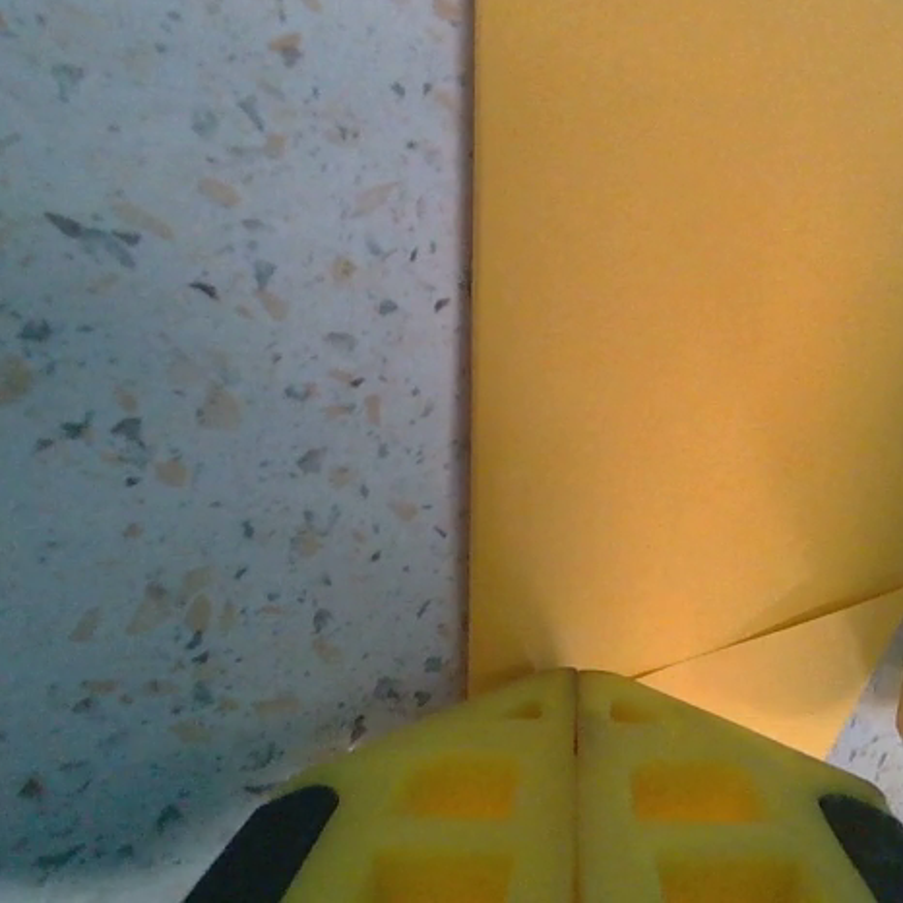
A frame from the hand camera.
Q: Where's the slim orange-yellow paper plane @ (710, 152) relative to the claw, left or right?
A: Right
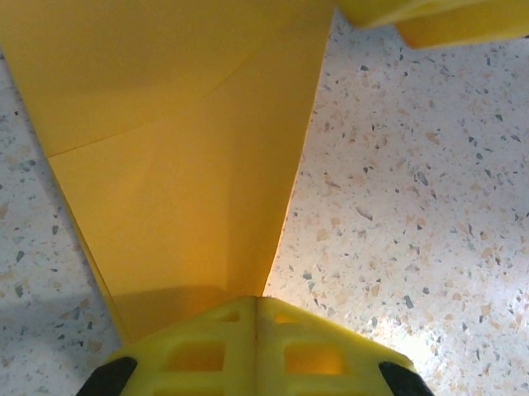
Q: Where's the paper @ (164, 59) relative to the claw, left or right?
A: Left
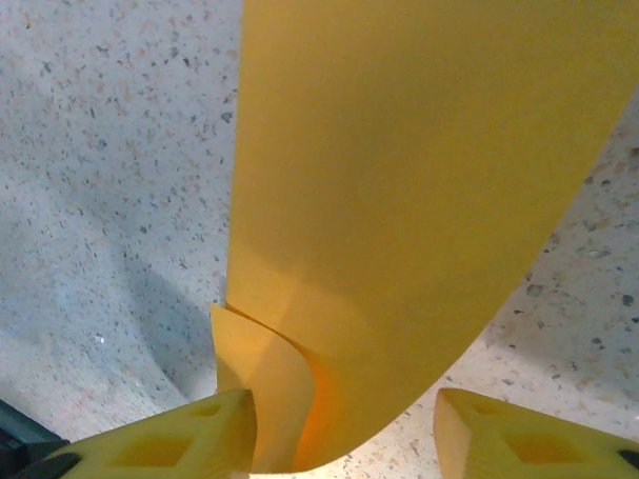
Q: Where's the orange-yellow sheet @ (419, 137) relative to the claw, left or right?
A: Right
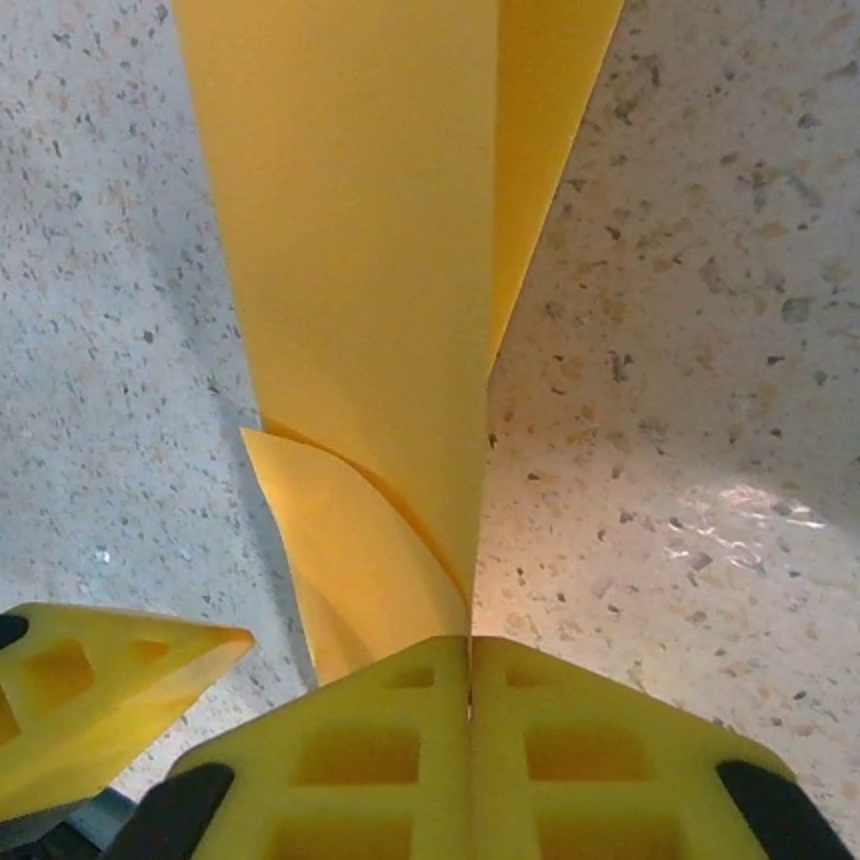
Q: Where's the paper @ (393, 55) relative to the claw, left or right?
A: Left
